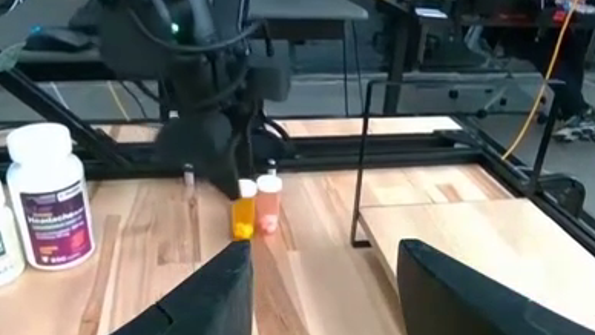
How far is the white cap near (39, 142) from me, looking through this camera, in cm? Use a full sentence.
In this image, the depth of the white cap near (39, 142) is roughly 43cm.

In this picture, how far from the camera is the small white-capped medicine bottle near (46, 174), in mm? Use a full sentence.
The small white-capped medicine bottle near (46, 174) is at a depth of 429mm.

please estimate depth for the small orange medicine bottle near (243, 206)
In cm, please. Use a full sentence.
From where the picture was taken, the small orange medicine bottle near (243, 206) is about 52cm away.

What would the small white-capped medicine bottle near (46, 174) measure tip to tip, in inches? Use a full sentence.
Physically, the small white-capped medicine bottle near (46, 174) is about 5in in length.

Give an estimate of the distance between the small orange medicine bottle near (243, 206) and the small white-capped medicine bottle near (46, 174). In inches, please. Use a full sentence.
The real-world distance between the small orange medicine bottle near (243, 206) and the small white-capped medicine bottle near (46, 174) is approximately 8in.

